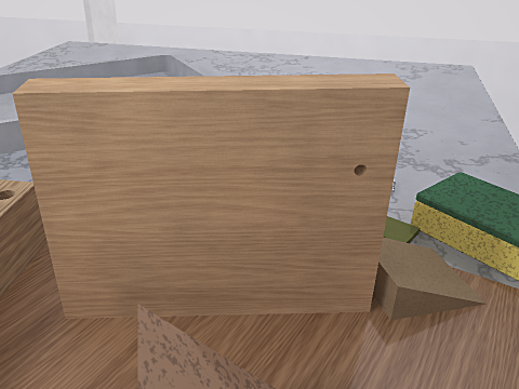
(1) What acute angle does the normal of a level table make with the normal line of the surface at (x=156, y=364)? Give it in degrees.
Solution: around 47 degrees
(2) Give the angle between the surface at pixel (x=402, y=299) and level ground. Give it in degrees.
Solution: around 90 degrees
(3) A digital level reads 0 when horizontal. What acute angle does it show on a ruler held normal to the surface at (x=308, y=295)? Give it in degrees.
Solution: around 0 degrees
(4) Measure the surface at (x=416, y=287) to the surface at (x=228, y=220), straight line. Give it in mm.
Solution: around 116 mm
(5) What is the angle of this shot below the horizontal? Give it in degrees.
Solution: around 30 degrees
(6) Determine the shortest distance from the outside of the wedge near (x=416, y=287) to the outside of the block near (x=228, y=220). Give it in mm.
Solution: around 4 mm
